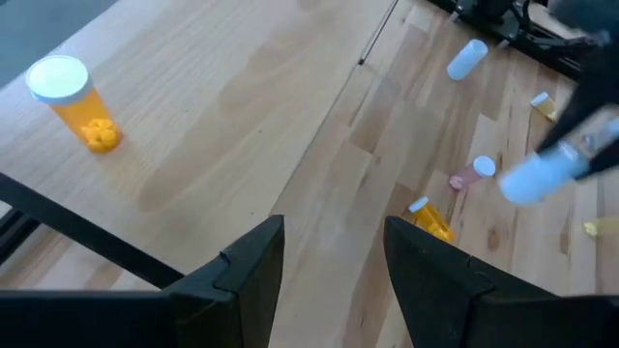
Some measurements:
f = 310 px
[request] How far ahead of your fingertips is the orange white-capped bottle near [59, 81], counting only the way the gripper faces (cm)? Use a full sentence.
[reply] The approach depth from the fingertips to the orange white-capped bottle near [59, 81] is about 6.1 centimeters.
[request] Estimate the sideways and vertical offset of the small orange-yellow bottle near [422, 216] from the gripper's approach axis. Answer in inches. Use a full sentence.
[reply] The alignment correction needed for the small orange-yellow bottle near [422, 216] in the gripper's own frame is 5.1 inches right and 5.0 inches down.
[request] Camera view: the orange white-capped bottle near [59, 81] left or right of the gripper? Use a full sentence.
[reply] With respect to the fingers, the orange white-capped bottle near [59, 81] is located on the left.
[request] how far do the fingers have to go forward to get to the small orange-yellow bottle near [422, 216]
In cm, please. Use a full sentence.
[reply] Along the gripper's pointing direction, the small orange-yellow bottle near [422, 216] lies ahead of the fingertips by 25.9 centimeters.
